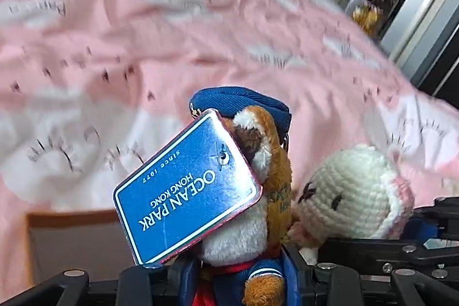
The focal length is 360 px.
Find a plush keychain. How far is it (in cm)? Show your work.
Pixel: (356, 196)
Edges: (332, 154), (357, 238)
Size in the image = √((357 - 332)² + (238 - 154)²) = 88 px
Actual size ≈ 4.4 cm
Distance = focal length × actual size / size in the image = 360 × 4.4 / 88 = 18.0 cm
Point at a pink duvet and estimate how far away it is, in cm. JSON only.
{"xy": [21, 70], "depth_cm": 34.8}
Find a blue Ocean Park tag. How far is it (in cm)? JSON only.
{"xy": [198, 181], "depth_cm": 11.9}
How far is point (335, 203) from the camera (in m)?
0.170
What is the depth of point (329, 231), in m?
0.171
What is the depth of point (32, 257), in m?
0.177
